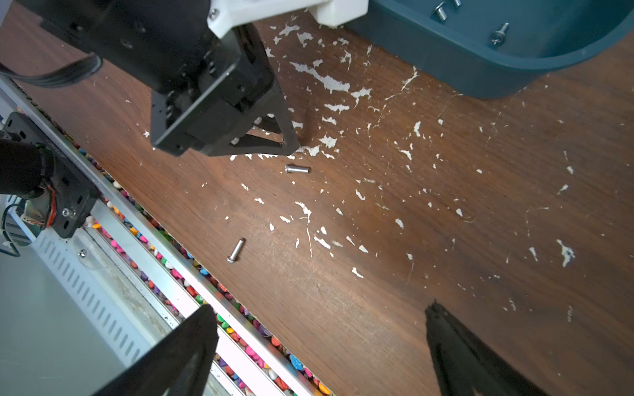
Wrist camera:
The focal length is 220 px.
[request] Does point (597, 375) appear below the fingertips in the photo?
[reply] yes
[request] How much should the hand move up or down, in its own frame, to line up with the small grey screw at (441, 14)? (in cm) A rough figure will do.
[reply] up 13 centimetres
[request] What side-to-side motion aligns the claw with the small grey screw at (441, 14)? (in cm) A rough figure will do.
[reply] right 10 centimetres
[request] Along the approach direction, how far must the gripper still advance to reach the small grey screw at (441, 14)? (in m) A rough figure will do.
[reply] approx. 0.18 metres
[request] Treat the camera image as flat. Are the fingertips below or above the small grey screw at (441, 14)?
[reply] below
